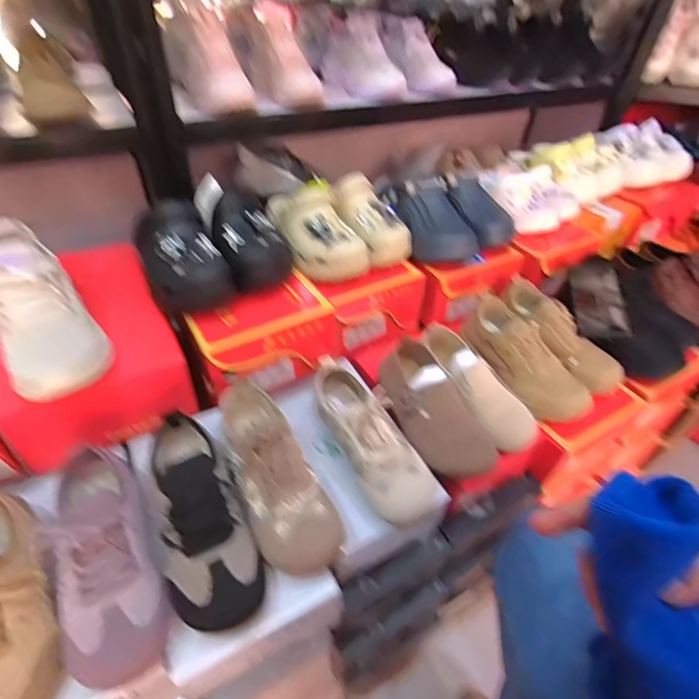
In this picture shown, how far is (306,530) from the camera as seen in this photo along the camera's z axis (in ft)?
1.347

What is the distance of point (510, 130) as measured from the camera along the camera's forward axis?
1251 mm

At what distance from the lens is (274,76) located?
0.787m

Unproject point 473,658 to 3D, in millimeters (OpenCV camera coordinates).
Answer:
(245, 610, 816)

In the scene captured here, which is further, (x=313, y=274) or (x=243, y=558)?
(x=313, y=274)

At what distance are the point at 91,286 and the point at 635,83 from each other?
4.594 ft

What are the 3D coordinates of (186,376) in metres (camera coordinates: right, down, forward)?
(-0.201, 0.033, 0.512)

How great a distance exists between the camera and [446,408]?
1.821ft

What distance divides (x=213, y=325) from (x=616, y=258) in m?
0.759

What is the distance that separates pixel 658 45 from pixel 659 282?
0.725m

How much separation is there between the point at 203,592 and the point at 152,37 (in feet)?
2.284

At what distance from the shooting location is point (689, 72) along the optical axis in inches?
40.79

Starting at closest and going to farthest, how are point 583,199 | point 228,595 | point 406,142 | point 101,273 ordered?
point 228,595 < point 101,273 < point 583,199 < point 406,142

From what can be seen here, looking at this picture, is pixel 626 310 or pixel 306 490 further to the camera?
pixel 626 310

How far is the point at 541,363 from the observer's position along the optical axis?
614 millimetres

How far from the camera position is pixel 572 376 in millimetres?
617

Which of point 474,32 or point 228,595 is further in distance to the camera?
point 474,32

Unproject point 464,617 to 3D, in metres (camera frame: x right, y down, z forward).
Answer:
(0.236, 0.550, 0.848)

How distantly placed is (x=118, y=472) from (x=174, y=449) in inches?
2.42

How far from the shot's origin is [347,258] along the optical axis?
0.612 m

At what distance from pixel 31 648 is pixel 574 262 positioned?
885 millimetres

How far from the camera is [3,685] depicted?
1.028 ft

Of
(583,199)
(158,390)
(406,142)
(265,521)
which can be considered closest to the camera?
(265,521)
